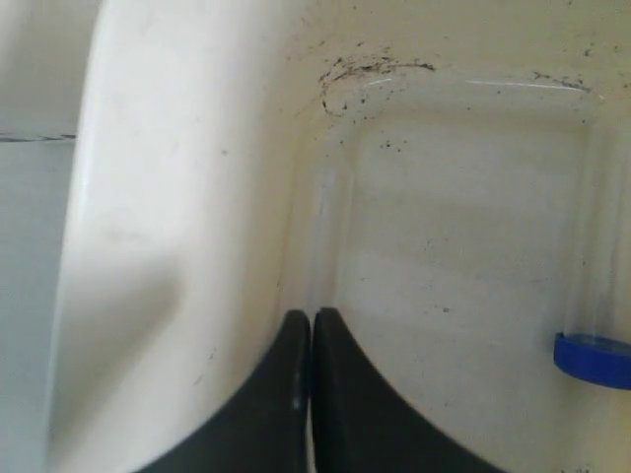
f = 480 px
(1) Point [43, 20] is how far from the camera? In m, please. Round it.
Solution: Roughly 0.30m.
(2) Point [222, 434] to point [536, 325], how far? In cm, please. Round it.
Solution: They're about 19cm apart.
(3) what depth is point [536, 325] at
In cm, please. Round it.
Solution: It's about 22cm away.
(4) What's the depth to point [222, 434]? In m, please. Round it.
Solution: 0.07m from the camera.
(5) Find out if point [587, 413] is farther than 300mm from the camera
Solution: No
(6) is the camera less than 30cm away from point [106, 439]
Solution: Yes
